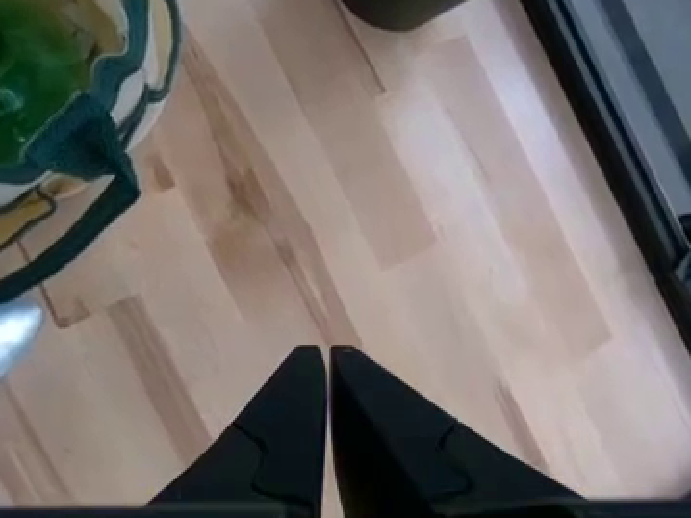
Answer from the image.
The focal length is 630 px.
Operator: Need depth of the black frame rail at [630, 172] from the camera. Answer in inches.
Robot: approx. 17.3 inches
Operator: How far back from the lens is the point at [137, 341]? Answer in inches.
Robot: approx. 12.5 inches
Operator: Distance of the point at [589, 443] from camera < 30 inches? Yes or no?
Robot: yes
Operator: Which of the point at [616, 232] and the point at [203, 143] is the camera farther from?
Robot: the point at [616, 232]
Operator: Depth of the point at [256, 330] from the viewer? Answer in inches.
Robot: approx. 13.5 inches
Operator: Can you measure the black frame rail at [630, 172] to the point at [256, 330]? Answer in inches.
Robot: approx. 10.8 inches
